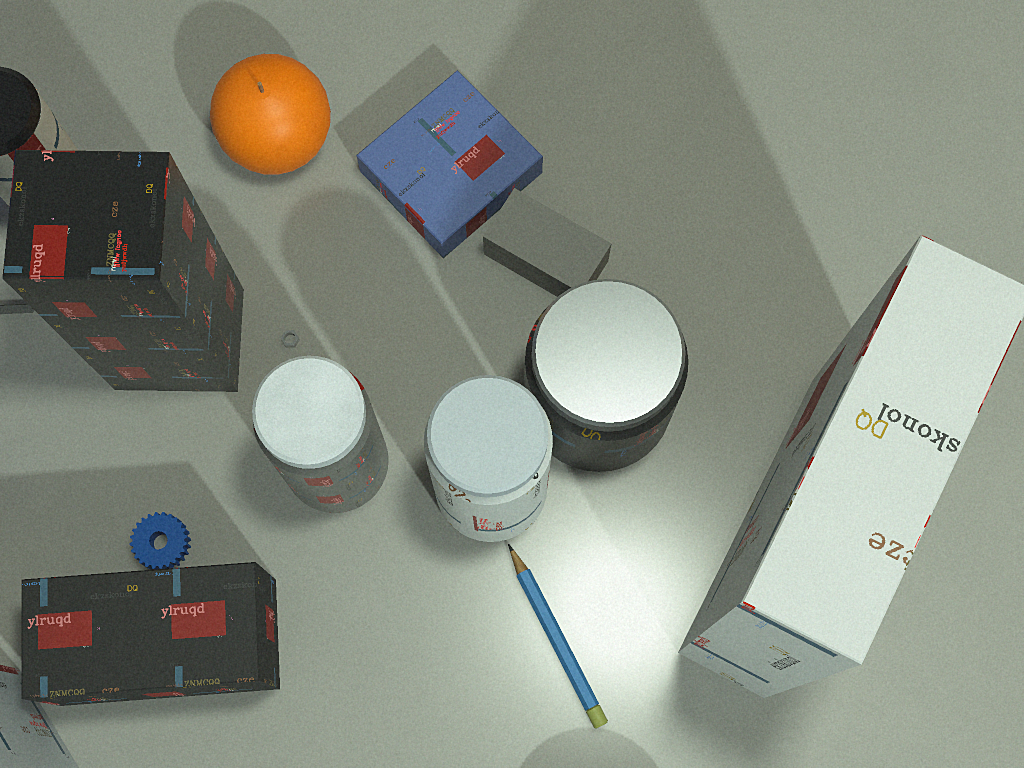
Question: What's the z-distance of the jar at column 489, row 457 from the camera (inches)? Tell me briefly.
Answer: Estimated at 31.1 inches.

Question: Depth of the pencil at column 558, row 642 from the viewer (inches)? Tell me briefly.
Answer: Around 35.8 inches.

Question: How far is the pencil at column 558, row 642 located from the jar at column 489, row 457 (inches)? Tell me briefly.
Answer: Around 6.6 inches.

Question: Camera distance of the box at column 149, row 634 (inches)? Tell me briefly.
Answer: Roughly 33.2 inches from the viewpoint.

